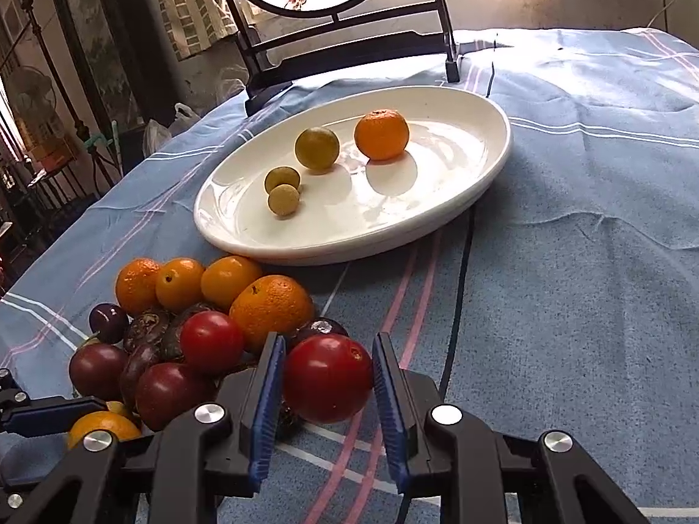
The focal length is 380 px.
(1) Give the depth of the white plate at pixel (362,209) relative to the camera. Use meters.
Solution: 0.262 meters
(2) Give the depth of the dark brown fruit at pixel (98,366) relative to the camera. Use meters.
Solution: 0.176 meters
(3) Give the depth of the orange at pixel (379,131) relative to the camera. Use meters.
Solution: 0.290 meters
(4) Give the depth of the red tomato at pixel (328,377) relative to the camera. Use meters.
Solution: 0.116 meters
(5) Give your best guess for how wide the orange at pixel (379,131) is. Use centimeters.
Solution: 4.5 centimeters
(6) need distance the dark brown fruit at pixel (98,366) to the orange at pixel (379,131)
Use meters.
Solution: 0.260 meters
